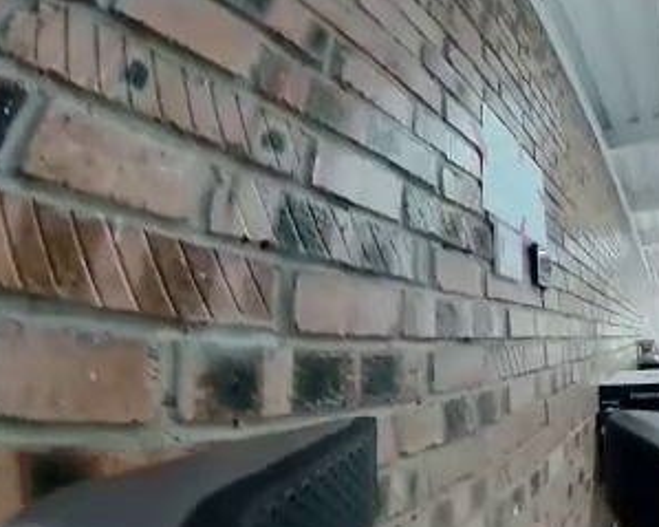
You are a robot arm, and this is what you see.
Depth of the point at (463, 409) from the viewer? (in centimetres)
Looks like 37.3 cm.

Depth of the point at (389, 248) from the viewer? (in centimetres)
Looks like 33.6 cm.

Depth of the point at (402, 395) from the viewer? (in centimetres)
Looks like 31.9 cm.

Depth of the point at (210, 113) from the viewer? (in centimetres)
Looks like 24.5 cm.

Depth of the point at (360, 62) from the viewer? (in centimetres)
Looks like 33.6 cm.

